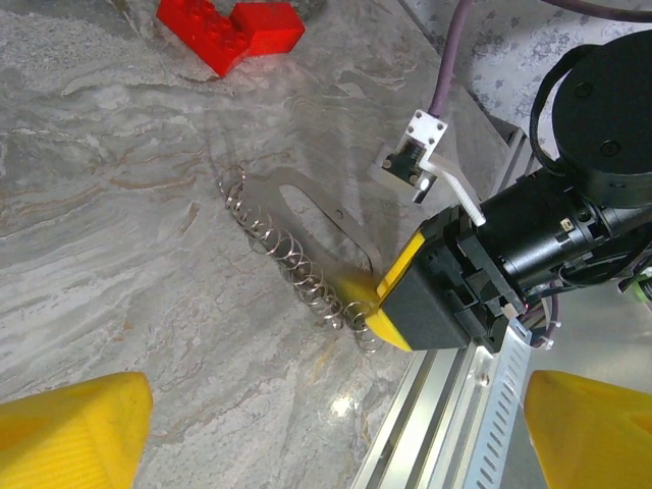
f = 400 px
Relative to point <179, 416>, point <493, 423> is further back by 14.3 cm.
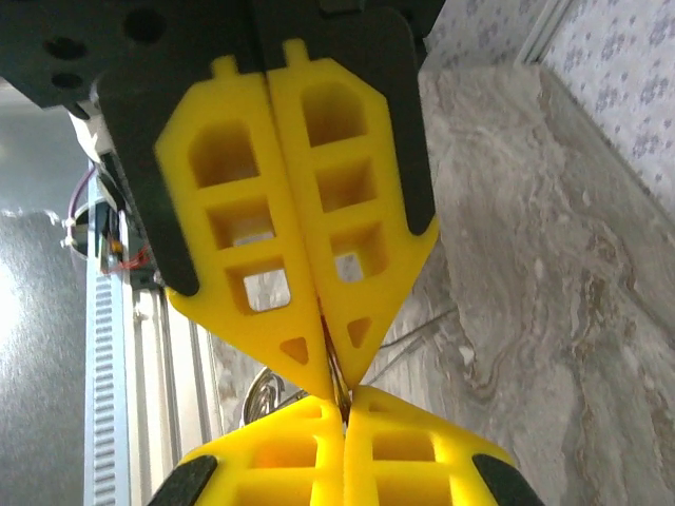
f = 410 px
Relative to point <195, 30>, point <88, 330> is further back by 39.2 cm.
